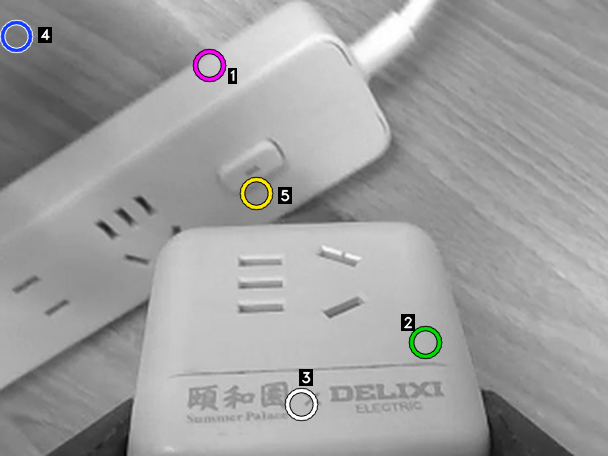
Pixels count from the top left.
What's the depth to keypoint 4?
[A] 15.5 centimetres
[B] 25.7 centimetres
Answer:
[B] 25.7 centimetres
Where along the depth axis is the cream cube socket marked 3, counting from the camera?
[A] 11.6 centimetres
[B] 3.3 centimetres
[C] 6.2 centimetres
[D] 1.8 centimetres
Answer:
[A] 11.6 centimetres
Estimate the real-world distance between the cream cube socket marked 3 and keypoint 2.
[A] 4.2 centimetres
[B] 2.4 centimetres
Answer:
[B] 2.4 centimetres
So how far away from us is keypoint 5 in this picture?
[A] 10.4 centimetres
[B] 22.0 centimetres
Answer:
[B] 22.0 centimetres
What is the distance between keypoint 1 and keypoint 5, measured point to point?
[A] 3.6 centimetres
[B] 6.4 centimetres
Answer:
[A] 3.6 centimetres
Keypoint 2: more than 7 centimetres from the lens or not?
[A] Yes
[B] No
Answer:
[A] Yes
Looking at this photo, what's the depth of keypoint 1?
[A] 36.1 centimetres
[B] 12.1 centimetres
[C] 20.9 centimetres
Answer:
[C] 20.9 centimetres
